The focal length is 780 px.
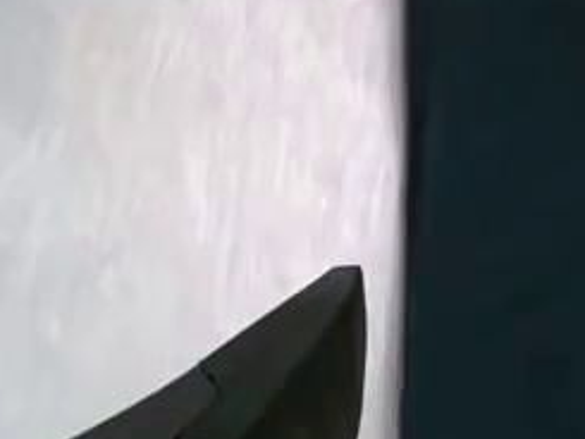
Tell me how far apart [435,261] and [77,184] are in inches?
8.81

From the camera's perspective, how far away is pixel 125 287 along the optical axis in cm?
48.6

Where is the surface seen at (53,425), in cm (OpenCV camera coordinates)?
(-13.0, 11.5, 47.3)

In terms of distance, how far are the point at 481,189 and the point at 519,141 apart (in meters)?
0.040

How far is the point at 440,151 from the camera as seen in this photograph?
47.6cm

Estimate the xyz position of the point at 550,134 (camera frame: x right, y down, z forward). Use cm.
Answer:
(16.4, -5.4, 47.1)

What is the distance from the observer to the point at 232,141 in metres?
0.500

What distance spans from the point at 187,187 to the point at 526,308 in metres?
0.220

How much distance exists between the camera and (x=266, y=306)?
1.555 feet

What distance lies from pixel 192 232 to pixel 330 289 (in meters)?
0.398

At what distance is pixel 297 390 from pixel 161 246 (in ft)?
1.385

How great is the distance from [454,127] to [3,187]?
27.8 centimetres

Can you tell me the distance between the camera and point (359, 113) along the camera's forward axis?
0.496 meters

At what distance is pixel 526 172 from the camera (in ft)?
1.534

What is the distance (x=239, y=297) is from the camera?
477 mm

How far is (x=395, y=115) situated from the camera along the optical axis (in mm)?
493

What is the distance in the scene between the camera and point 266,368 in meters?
0.075

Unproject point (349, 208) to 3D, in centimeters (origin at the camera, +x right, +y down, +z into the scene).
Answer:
(3.7, -0.7, 48.2)
